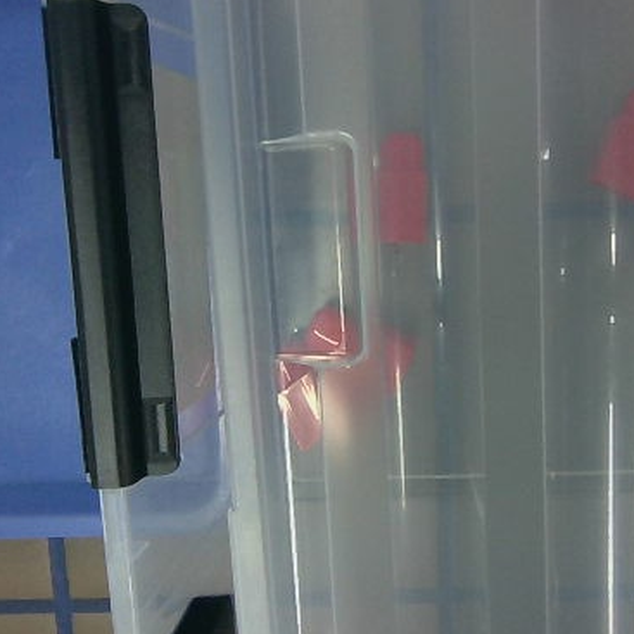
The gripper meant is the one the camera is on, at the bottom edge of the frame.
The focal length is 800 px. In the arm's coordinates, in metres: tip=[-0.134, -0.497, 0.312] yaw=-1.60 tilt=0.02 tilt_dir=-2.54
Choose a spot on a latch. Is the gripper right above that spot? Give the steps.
Latch: pixel (113, 249)
Going straight down, the gripper lands at: (431, 351)
Gap right in the image ~ -0.120 m
Gap up in the image ~ 0.069 m
Image right, in the arm's axes = (cos(yaw), sin(yaw)) = (cos(-1.60), sin(-1.60)) = (-0.029, -1.000)
Image up, in the arm's axes = (-sin(yaw), cos(yaw)) = (1.000, -0.029)
Move = gap right * image right + gap up * image up = -0.120 * (-0.029, -1.000) + 0.069 * (1.000, -0.029) = (0.072, 0.118) m
Goal = tip + move = (-0.134, -0.497) + (0.072, 0.118) = (-0.062, -0.379) m
Length of the move = sqrt(0.072**2 + 0.118**2) = 0.138 m
Lined up (within 0.02 m)? 0.138 >= 0.02, so no
